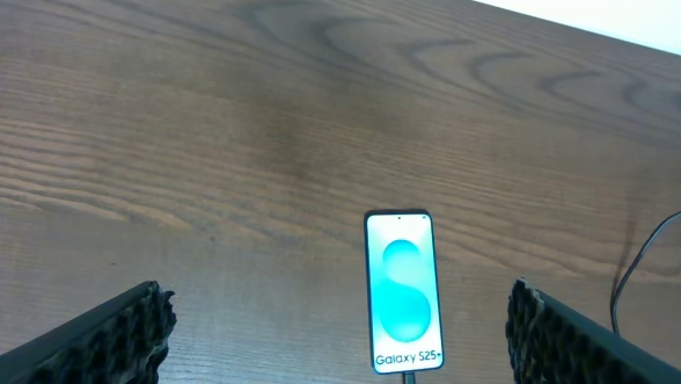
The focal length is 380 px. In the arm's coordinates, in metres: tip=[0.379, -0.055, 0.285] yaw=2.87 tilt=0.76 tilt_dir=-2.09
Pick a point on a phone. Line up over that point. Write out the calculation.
Phone: at (405, 332)
Where the gripper would land: (275, 289)
Error right in the picture: about 0.132 m
Error up in the picture: about -0.040 m
Picture right, in the arm's axes = (cos(yaw), sin(yaw)) = (cos(2.87), sin(2.87)) = (-0.963, 0.268)
Picture up, in the arm's axes = (-sin(yaw), cos(yaw)) = (-0.268, -0.963)
Move = error right * picture right + error up * picture up = 0.132 * (-0.963, 0.268) + (-0.040) * (-0.268, -0.963) = (-0.116, 0.074) m
Goal = tip + move = (0.379, -0.055) + (-0.116, 0.074) = (0.263, 0.019) m
Distance to move = sqrt((-0.116)^2 + 0.074^2) = 0.138 m
Lined up before the move (within 0.02 m)? 0.138 >= 0.02, so no
